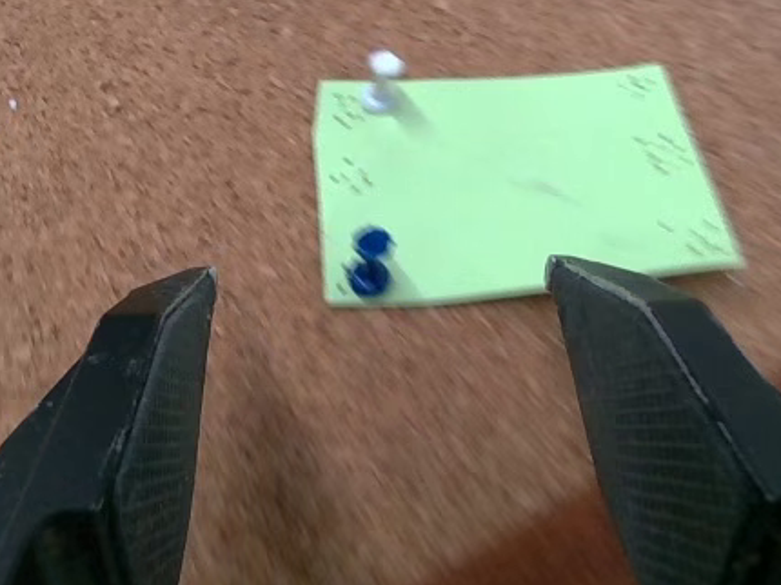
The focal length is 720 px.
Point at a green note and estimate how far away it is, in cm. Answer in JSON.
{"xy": [489, 175], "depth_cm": 14.3}
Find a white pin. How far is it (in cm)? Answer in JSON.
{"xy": [380, 97], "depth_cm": 14.8}
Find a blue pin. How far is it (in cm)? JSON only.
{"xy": [367, 275], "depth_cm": 12.8}
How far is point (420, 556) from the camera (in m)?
0.109
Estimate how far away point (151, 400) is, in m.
0.073
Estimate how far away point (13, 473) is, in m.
0.065
